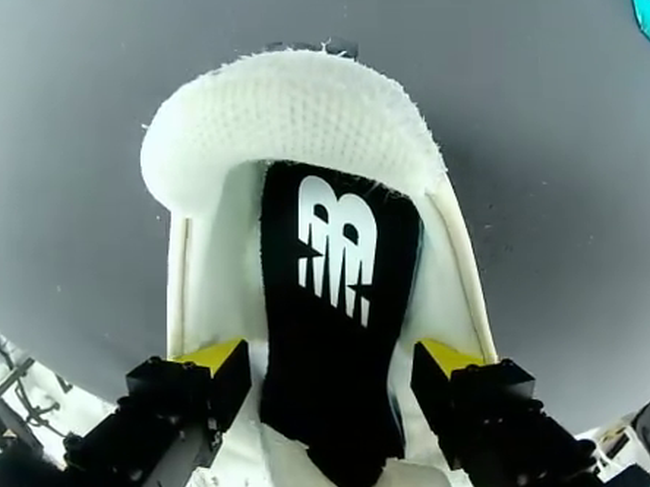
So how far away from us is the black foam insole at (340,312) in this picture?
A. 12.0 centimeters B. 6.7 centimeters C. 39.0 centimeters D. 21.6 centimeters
A. 12.0 centimeters
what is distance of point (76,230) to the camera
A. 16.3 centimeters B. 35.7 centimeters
A. 16.3 centimeters
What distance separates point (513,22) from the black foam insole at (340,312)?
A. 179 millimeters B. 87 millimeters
A. 179 millimeters
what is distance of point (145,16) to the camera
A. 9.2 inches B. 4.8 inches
B. 4.8 inches
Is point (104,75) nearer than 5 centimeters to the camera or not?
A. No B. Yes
A. No
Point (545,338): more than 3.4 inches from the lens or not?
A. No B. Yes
B. Yes
